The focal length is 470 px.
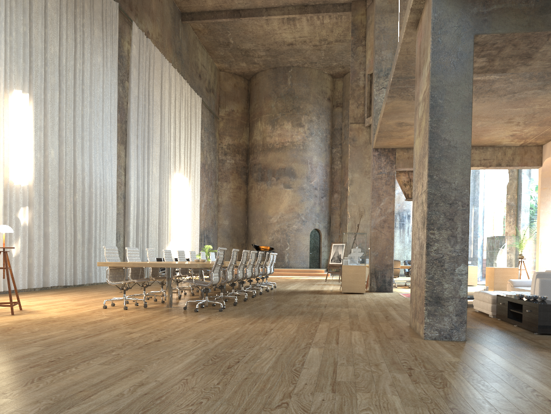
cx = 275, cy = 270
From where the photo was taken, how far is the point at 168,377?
11.1ft

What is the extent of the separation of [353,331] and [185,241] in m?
16.6

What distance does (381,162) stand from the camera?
12.7 meters

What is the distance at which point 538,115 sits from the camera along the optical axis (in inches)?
379

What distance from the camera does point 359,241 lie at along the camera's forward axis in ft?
160

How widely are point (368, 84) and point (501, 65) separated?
14450 millimetres

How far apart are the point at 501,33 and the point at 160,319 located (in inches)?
207

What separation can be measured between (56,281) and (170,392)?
10.0 metres

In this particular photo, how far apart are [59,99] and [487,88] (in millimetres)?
9850

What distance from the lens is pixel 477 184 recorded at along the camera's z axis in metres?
29.0

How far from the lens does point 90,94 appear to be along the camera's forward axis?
13.2 metres

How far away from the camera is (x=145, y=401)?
9.14 feet

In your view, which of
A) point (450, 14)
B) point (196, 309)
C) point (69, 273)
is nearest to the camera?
point (450, 14)

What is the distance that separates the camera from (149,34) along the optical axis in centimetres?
1744

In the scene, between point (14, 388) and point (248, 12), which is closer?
point (14, 388)

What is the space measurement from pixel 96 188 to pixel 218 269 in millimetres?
7519

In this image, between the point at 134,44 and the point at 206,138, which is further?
the point at 206,138

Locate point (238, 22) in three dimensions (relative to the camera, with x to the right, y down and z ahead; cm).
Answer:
(-168, -1129, 2150)

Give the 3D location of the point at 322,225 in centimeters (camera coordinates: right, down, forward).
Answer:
(272, -262, 2730)

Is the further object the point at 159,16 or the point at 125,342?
the point at 159,16

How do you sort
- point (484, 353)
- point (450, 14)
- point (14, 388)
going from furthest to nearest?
point (450, 14) → point (484, 353) → point (14, 388)

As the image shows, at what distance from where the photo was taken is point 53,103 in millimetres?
11555

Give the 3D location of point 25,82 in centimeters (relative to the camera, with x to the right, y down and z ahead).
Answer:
(-557, -418, 1052)
